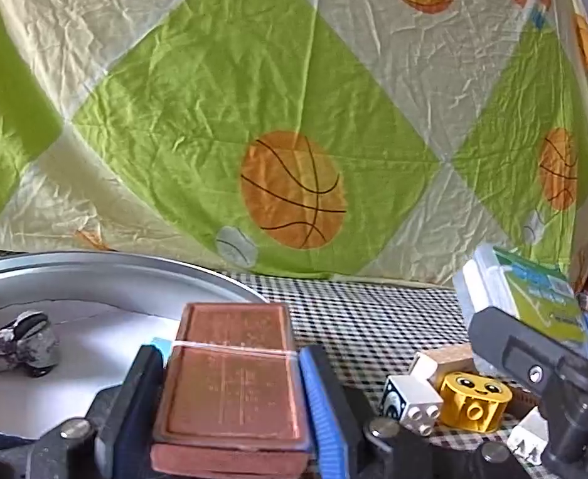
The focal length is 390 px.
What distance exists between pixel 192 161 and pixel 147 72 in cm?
13.4

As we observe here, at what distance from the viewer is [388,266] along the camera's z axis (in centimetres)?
59.0

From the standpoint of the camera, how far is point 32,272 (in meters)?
0.291

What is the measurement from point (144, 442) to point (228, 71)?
1.521 ft

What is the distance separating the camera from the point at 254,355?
11.7 centimetres

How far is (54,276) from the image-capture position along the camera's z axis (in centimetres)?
30.8

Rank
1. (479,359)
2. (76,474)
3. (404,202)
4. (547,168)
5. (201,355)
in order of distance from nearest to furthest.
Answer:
(76,474) < (201,355) < (479,359) < (404,202) < (547,168)

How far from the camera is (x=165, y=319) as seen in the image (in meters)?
0.348

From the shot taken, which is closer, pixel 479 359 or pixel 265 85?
pixel 479 359

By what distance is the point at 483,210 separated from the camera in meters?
0.602

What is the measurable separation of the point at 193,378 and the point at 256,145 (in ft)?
1.378

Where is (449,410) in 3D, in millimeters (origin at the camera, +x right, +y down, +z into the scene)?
(126, 129, 262)

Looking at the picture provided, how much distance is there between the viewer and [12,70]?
389 mm

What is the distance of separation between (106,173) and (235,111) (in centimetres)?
19.2

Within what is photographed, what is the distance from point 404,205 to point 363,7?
299mm

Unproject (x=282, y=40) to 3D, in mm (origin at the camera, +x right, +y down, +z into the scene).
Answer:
(-6, -265, 465)

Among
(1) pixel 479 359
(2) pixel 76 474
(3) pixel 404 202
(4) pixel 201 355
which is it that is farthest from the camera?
(3) pixel 404 202

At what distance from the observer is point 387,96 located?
519 millimetres

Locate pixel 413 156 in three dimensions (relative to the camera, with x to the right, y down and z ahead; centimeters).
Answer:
(18.1, -12.3, 55.0)

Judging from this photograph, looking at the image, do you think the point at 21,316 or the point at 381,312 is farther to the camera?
the point at 381,312

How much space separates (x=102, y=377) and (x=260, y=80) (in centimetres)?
39.7

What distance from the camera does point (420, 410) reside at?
0.238 m

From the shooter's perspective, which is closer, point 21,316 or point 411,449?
point 411,449
